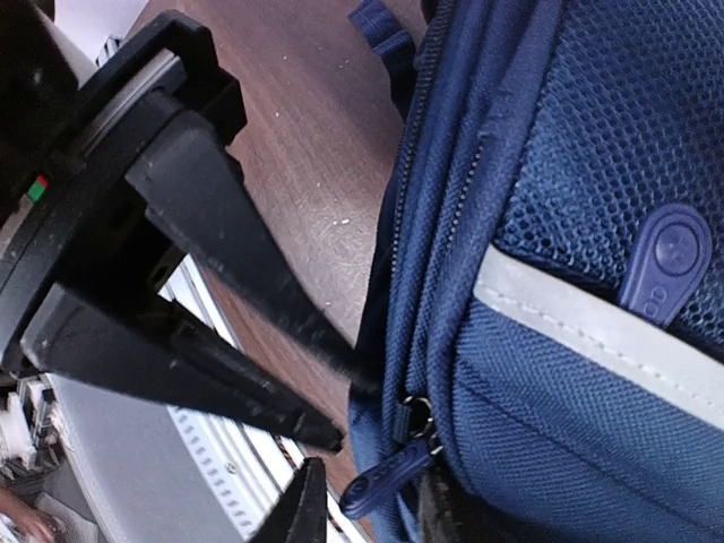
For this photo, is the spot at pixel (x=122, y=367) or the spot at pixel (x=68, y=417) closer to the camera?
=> That would be the spot at pixel (x=122, y=367).
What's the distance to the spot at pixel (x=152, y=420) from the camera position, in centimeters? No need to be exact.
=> That's 34 cm.
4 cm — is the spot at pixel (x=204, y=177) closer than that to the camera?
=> No.
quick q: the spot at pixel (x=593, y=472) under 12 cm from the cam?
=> Yes.
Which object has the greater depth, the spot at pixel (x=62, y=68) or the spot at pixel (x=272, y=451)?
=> The spot at pixel (x=272, y=451) is the farther one.
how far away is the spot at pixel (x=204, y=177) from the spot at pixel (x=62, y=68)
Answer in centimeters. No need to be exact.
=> Around 6 cm.
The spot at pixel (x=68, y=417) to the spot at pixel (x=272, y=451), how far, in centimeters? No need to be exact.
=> I get 49 cm.
